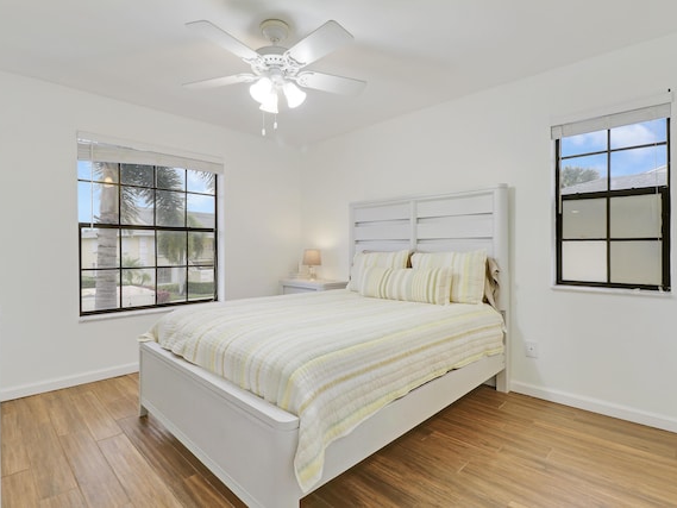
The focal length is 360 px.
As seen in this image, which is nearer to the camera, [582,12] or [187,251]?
[582,12]

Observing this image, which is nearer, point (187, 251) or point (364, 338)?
point (364, 338)

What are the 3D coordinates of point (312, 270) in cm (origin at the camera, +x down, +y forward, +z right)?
(21, 450, -33)

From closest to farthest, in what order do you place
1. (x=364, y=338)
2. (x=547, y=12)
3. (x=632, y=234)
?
(x=364, y=338)
(x=547, y=12)
(x=632, y=234)

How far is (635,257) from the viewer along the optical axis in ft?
8.38

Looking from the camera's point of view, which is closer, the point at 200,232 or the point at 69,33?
the point at 69,33

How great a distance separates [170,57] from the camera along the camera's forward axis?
2504mm

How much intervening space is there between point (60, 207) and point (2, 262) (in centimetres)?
57

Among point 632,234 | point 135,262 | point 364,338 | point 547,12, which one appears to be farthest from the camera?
point 135,262

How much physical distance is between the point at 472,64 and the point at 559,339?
2.15m

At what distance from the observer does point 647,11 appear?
2.13 metres

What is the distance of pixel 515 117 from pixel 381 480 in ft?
9.21

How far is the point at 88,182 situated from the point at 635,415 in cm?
464

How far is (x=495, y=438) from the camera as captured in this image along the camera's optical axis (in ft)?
7.36

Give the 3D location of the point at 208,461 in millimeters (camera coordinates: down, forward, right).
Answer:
(998, 1731, -628)

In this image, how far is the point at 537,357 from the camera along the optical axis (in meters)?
2.90

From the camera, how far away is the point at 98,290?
10.8ft

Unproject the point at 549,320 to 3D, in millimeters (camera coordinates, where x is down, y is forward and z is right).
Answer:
(513, 2857, 1615)

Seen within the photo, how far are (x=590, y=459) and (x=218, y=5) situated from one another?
10.6 ft

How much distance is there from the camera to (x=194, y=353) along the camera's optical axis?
76.2 inches

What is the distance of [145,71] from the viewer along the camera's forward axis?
2.70m

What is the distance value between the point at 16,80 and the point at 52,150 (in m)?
0.54

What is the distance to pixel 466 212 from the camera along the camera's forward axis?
10.4ft
